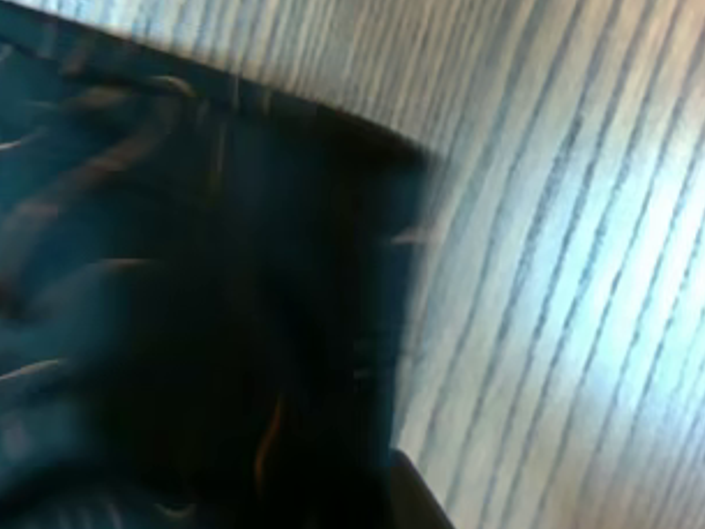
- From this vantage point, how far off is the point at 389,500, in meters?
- 0.08 m
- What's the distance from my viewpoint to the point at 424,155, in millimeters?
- 210 mm
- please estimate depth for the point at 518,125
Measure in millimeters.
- 211 mm
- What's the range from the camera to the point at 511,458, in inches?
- 9 in
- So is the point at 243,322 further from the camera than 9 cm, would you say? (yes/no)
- Yes
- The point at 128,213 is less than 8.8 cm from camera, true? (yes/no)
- No
